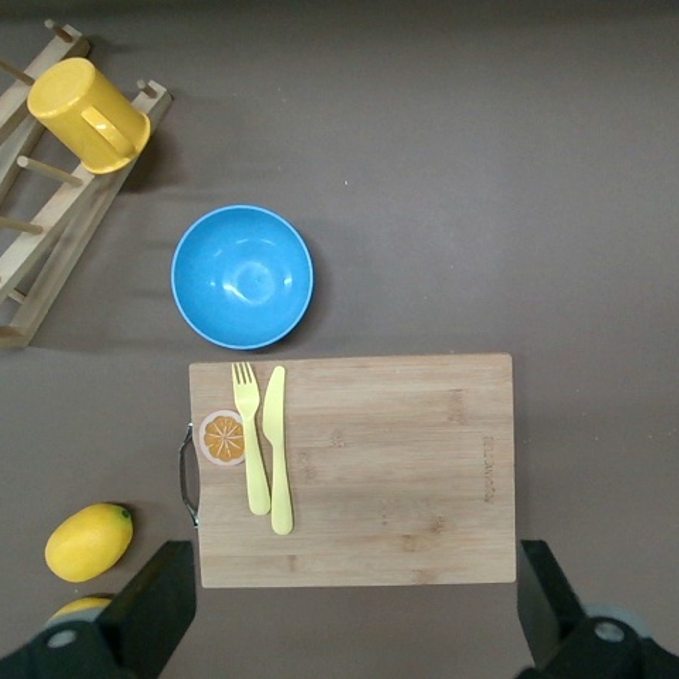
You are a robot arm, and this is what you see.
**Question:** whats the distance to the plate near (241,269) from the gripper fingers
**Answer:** 43.2 cm

